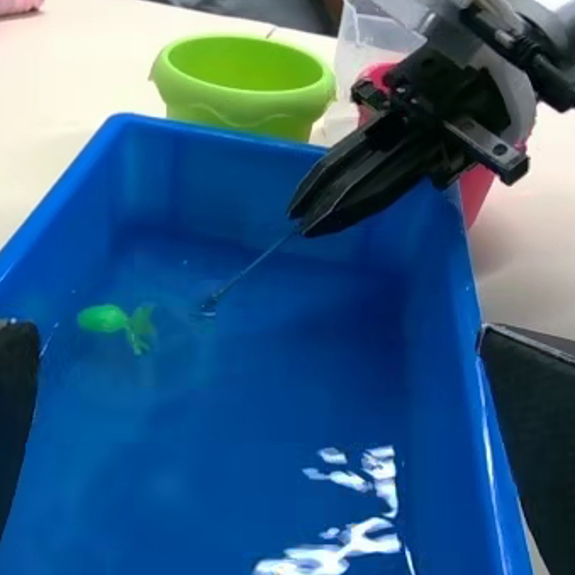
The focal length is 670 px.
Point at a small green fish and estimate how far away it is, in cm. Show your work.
Position in the image: (104, 316)
Endpoints: (85, 329), (155, 329)
Size in the image = 155 - 85 = 70 px
True size ≈ 3.3 cm
Depth = focal length · true size / size in the image = 670 · 3.3 / 70 = 31.6 cm
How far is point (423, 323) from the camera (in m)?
0.308
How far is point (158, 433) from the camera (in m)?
0.277
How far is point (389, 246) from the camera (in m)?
0.358
